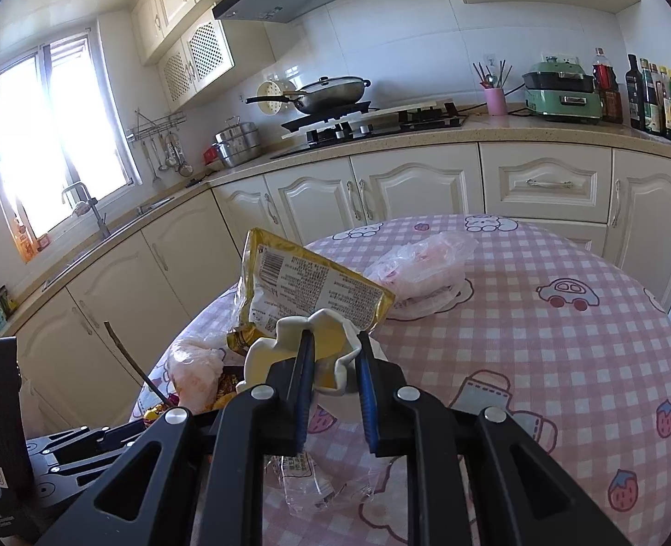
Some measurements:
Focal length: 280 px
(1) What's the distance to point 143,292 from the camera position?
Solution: 104.2 centimeters
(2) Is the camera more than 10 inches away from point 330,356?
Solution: no
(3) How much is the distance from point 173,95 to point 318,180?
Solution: 140.2 centimeters
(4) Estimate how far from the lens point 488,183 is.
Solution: 67.7 centimeters
